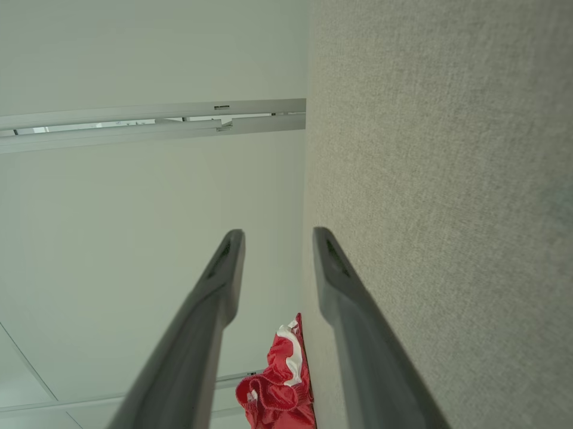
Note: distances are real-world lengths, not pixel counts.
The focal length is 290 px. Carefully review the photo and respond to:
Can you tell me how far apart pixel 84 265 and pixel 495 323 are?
0.971 m

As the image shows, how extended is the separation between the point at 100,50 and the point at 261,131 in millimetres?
390

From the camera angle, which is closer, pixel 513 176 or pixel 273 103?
pixel 513 176

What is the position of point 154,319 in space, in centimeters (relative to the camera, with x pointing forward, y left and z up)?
(96.0, 44.3, -35.6)

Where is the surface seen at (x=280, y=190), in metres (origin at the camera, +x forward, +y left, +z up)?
(0.816, 0.016, 0.067)

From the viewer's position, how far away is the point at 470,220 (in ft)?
0.471

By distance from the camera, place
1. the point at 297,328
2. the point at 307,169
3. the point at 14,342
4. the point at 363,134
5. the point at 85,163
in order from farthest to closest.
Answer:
the point at 14,342
the point at 85,163
the point at 297,328
the point at 307,169
the point at 363,134

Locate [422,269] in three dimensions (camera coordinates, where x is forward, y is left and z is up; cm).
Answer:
(17.9, -8.1, -3.3)

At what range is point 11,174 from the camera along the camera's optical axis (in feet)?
2.178

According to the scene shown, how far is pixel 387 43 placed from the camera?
0.187 m

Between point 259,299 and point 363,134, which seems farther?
point 259,299

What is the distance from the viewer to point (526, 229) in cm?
11.9

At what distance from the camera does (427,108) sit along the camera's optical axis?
6.32 inches

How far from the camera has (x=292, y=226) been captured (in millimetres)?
880

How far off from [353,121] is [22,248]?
3.135ft

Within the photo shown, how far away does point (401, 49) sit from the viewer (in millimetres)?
175

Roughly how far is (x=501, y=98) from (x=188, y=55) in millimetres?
661

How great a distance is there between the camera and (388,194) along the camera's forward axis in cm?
20.4

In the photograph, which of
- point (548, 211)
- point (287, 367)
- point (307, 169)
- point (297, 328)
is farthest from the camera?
point (297, 328)

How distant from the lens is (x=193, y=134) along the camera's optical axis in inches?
27.64

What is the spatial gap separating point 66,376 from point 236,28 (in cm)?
129.8

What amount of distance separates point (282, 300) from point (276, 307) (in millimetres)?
38

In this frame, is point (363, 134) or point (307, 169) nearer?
point (363, 134)
